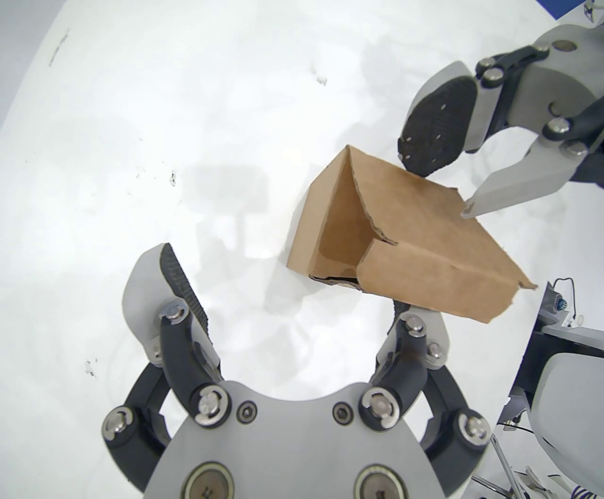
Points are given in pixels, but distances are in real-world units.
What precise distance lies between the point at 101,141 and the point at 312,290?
0.705ft

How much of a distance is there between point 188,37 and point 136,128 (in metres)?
0.091

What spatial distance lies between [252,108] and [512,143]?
299 millimetres

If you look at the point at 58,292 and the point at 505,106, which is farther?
the point at 58,292

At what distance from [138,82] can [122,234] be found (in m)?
0.125

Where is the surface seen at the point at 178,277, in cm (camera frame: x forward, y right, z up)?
(9.1, -4.7, -0.9)

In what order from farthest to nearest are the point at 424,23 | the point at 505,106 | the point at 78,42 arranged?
the point at 424,23, the point at 78,42, the point at 505,106

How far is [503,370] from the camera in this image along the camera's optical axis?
0.857 feet

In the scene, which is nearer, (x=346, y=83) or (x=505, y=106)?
(x=505, y=106)

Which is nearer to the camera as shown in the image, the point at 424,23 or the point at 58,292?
the point at 58,292

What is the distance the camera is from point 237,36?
0.186 m

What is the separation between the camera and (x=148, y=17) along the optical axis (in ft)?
0.564

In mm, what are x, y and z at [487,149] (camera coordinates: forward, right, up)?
(240, 217, 119)

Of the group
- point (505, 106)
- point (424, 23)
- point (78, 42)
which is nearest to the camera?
point (505, 106)

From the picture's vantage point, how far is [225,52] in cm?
18.5

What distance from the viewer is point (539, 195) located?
0.293 ft

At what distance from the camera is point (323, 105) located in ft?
0.667

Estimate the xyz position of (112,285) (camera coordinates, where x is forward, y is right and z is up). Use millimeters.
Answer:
(178, -149, -24)

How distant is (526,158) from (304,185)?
148mm

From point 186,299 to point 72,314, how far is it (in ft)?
0.545

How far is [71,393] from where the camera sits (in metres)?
0.175

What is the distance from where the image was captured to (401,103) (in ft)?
0.713

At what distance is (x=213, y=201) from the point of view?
0.624ft
